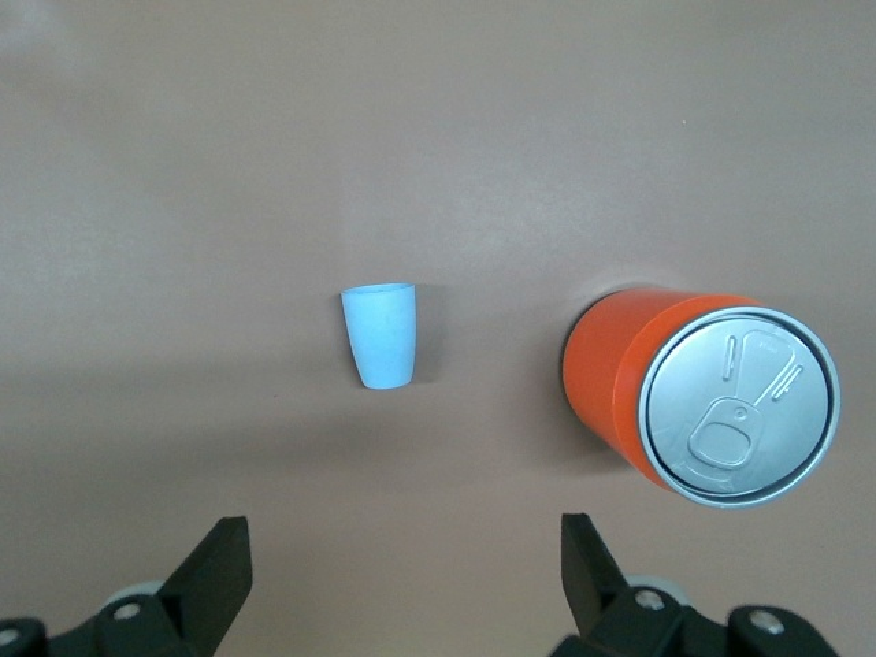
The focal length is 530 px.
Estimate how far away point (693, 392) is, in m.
0.42
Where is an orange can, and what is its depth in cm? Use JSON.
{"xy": [709, 389], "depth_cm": 41.6}
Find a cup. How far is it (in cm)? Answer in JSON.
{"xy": [378, 311], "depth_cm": 54.2}
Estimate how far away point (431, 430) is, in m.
0.62
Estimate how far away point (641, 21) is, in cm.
57.5
